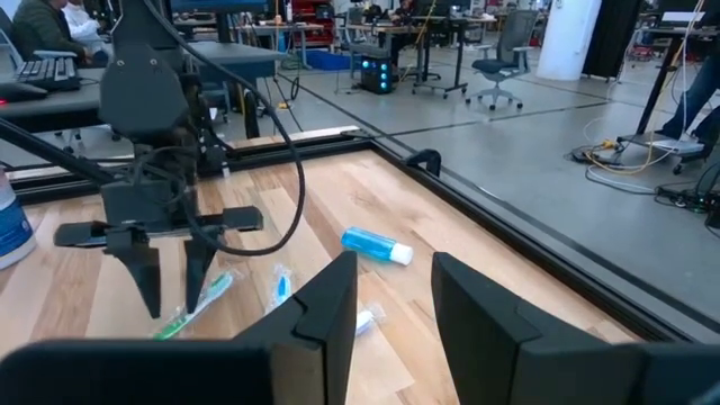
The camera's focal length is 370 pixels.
Lateral offset direction of the white cap at (401, 253) relative to the TCP: left or right? right
How far in the gripper's pointing direction does the white cap at (401, 253) lie beyond the fingertips, in m? Just the number. 0.302
